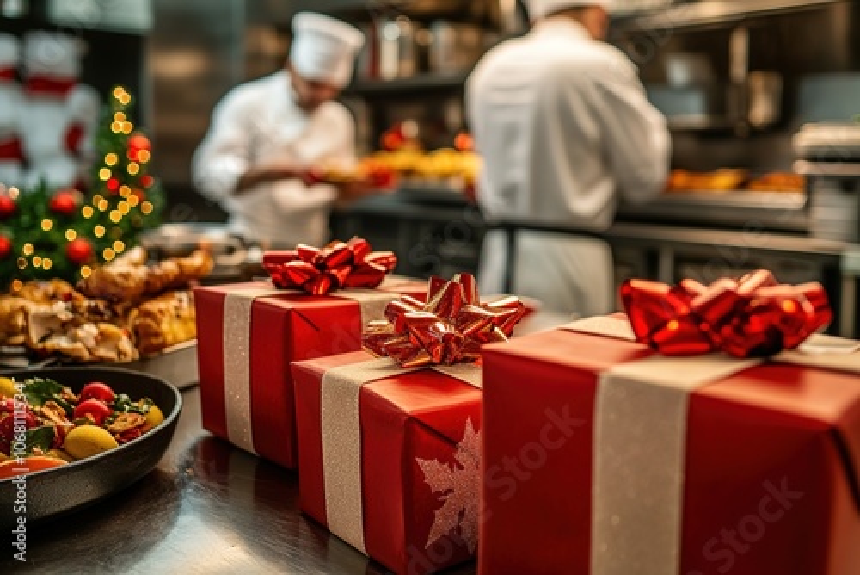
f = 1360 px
Which sits further from the lens, the chef's hat seen at column 324, row 49 or the large red gift box seen at column 269, row 350?
chef's hat

Give the depth of the surface at column 386, row 436 relative to the camera. Answer in metres. Leave out the unit.
1.50

Distance of the white chef coat seen at column 563, row 159 relative to the large red gift box seen at column 269, row 350, in metres? Leave out the unit.
1.71

